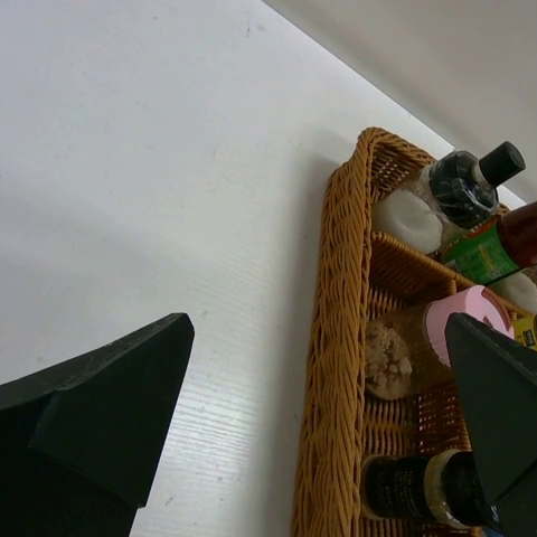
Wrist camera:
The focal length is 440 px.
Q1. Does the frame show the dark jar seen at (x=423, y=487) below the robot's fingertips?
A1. Yes.

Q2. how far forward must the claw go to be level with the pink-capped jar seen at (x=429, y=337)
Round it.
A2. About 6cm.

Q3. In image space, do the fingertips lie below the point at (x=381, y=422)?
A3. No.

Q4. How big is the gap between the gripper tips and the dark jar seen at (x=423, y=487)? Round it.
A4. About 14cm.

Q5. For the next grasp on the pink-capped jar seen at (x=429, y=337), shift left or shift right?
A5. Right.

